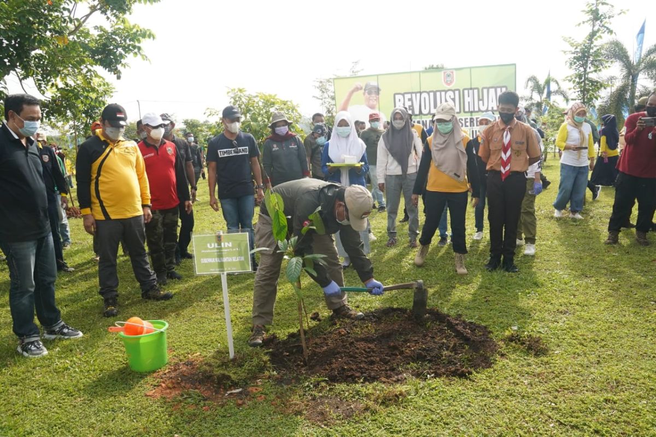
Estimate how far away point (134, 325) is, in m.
3.70
